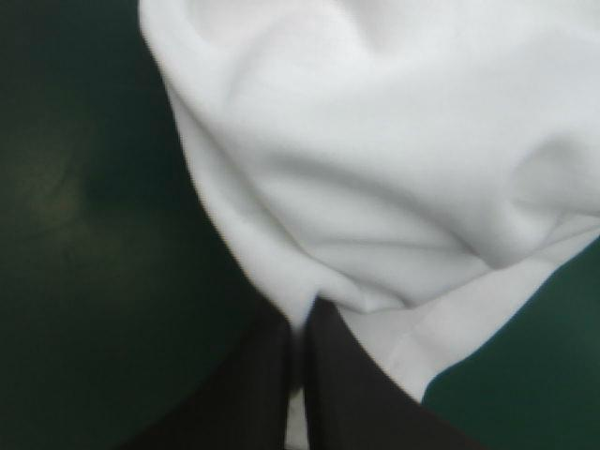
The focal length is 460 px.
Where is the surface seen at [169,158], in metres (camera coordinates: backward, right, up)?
(-0.125, -0.034, 0.012)

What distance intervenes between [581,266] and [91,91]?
157mm

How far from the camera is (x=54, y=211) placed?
12.7 cm

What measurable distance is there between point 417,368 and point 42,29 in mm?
141

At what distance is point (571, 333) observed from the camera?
16.1 centimetres

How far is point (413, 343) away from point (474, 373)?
0.108ft

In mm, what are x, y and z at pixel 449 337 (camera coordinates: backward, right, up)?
(-147, 48, -43)

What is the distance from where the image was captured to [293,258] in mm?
106

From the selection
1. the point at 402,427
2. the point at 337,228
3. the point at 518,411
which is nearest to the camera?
the point at 402,427

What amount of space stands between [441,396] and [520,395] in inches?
1.18

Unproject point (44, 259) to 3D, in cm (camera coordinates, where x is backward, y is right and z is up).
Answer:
(-13.1, -7.0, -1.6)

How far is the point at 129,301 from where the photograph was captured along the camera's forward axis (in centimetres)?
13.7

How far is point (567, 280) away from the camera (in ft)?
0.51

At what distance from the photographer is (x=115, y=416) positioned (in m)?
0.15

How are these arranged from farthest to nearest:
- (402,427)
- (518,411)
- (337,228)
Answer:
(518,411)
(337,228)
(402,427)

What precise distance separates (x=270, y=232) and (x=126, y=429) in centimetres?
9.3

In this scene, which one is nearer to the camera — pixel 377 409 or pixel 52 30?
pixel 377 409

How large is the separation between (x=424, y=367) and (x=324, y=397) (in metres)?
0.09

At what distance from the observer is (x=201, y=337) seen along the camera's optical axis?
0.474 ft

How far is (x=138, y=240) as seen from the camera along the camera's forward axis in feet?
0.43

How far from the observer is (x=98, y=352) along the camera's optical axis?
0.462ft

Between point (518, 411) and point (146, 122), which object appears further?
point (518, 411)
